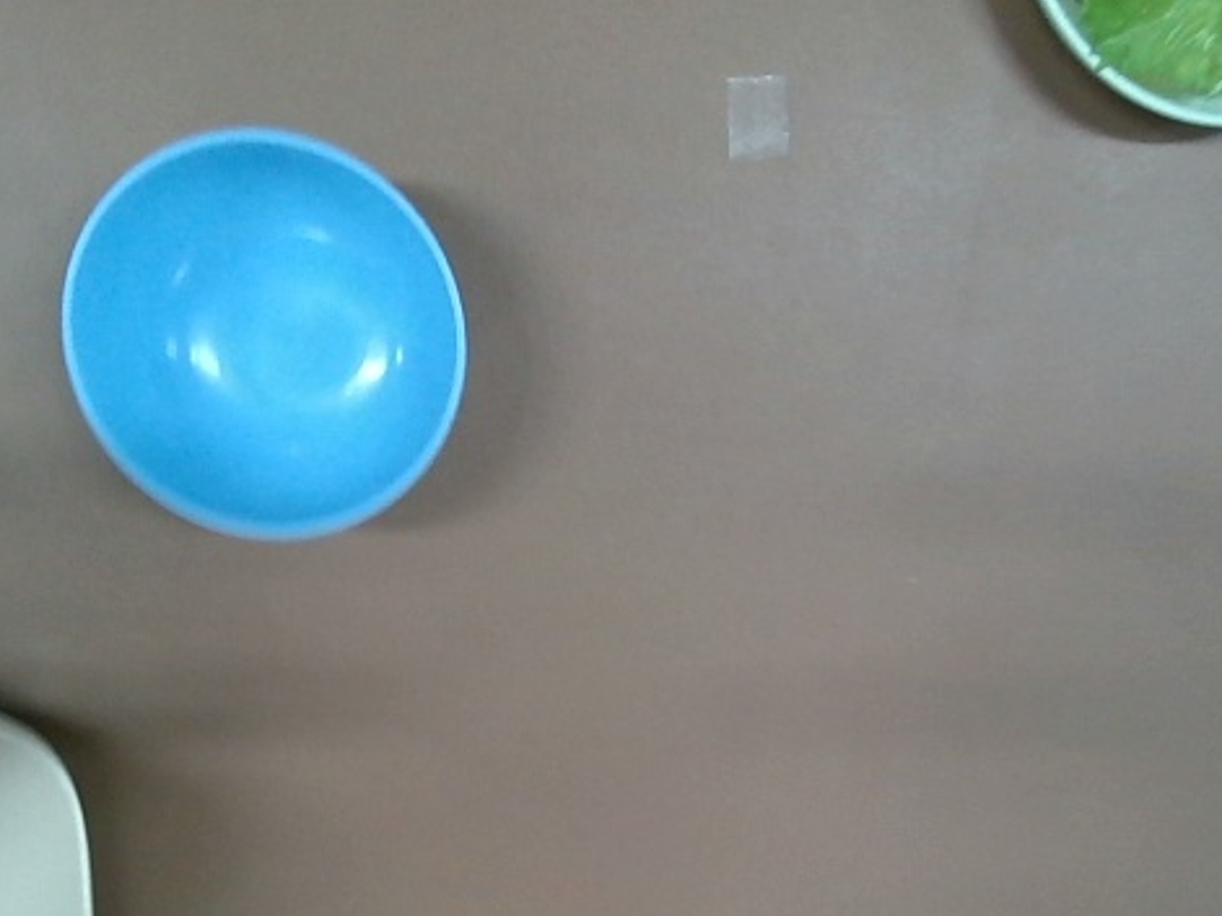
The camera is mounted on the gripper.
Q1. Looking at the blue bowl at column 268, row 330, how wide is it?
A: 0.292 m B: 0.134 m
A1. B

